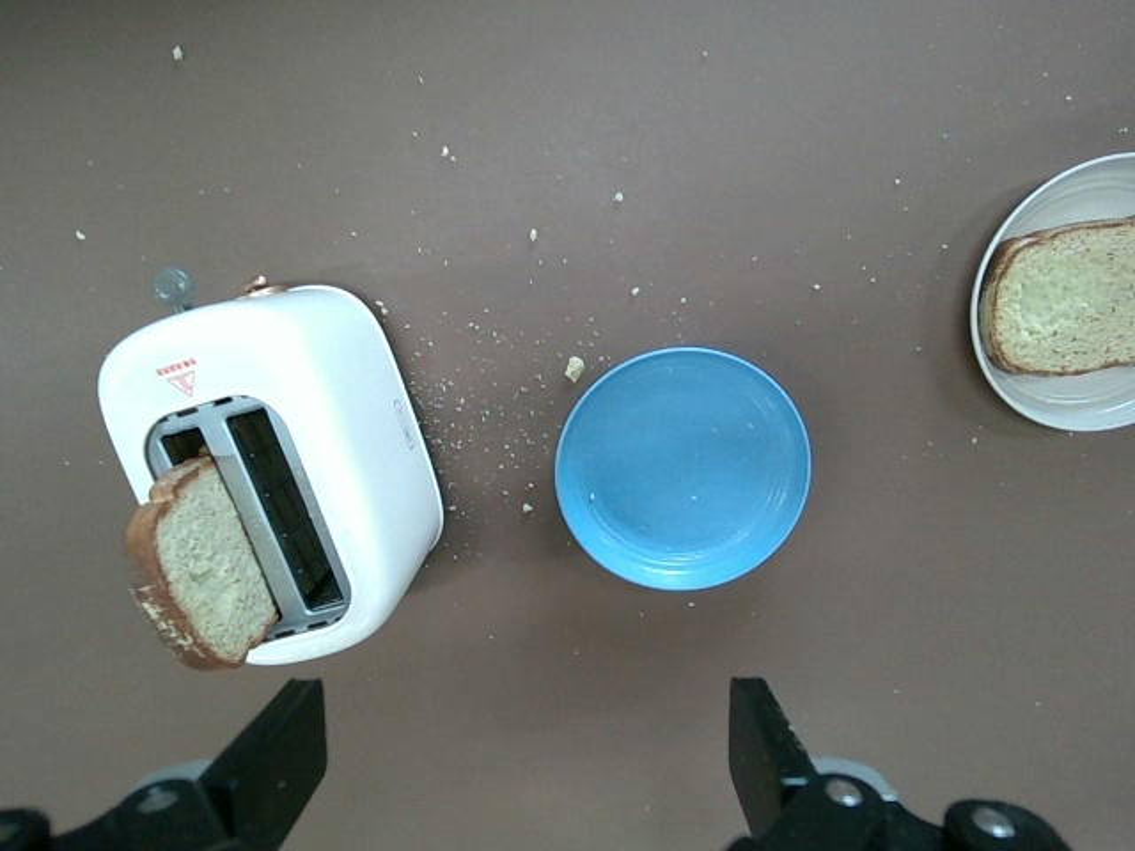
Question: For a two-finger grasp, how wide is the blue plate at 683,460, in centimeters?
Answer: 19.6cm

